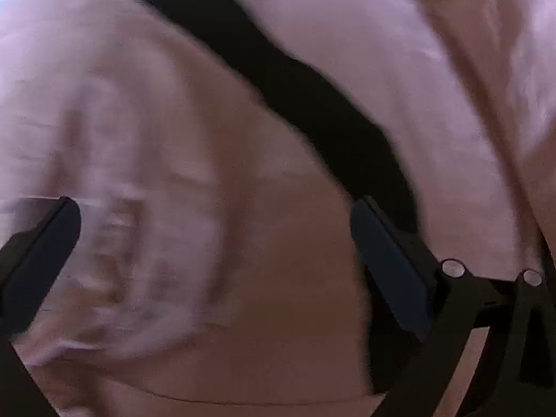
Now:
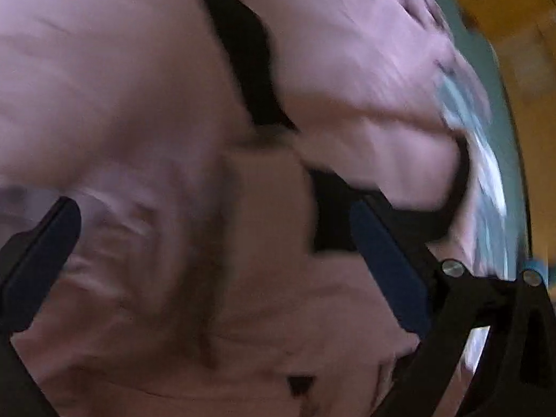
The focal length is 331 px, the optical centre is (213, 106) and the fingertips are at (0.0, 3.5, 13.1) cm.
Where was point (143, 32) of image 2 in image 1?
[86, 50]
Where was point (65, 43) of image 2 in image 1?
[29, 88]
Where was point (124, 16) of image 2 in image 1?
[70, 46]
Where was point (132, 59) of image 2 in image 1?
[75, 75]
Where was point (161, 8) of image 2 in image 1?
[100, 24]
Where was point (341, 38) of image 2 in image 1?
out of view
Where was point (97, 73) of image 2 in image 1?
[46, 99]
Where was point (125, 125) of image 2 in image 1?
[81, 130]
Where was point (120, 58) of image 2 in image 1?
[65, 80]
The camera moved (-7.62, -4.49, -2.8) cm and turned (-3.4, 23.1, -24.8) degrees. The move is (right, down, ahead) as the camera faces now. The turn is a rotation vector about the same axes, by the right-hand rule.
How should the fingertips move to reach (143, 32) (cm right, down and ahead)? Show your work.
In image 1: (86, 50)
Lens distortion: small
With the camera's turn undone = (86, 50) rotated by (3.4, -23.1, 24.8) degrees = (-50, -85)
Parallax in x = -50 - 143 = -193 px
Pixels from centre = -50 - 213 = -263 px
Depth = (focal length × move right - pixels from centre × move ahead) / parallax = (331 × (-7.62) - (-263) × (-2.8)) / (-193) = (-2522.22 - 736.4) / (-193) = -3258.62 / (-193) = 16.9 cm
Right of the camera ≈ -3.7 cm
Down from the camera ≈ -3.9 cm
Offset = (right, down, depth) - fingertips = (-3.7, -3.9, 16.9) - (0.0, 3.5, 13.1) = (-3.7, -7.4, 3.8) cm
Between the fingers? no
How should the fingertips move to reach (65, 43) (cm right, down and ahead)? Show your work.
In image 1: (29, 88)
Lens distortion: too large to triangulate
Depth by eye ≈ 13.9 cm
Right of the camera ≈ -6.8 cm
Down from the camera ≈ -2.9 cm
Offset = (right, down, depth) - fingertips = (-6.8, -2.9, 13.9) - (0.0, 3.5, 13.1) = (-6.8, -6.4, 0.8) cm
Between the fingers? no
